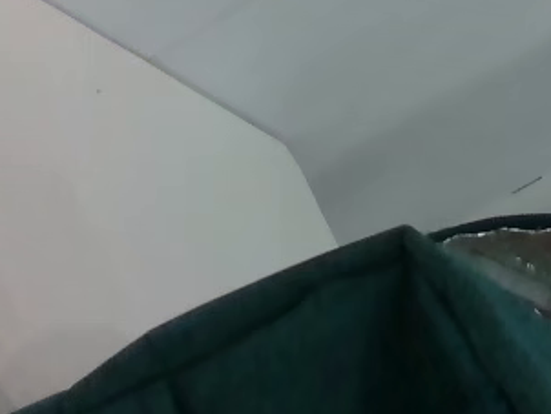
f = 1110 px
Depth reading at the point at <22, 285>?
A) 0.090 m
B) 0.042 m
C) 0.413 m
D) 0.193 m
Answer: C
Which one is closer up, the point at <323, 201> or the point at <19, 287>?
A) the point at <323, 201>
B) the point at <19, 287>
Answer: B
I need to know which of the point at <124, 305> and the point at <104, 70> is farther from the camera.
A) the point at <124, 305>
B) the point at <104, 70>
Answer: B
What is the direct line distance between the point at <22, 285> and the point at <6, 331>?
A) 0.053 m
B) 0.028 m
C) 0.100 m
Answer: B
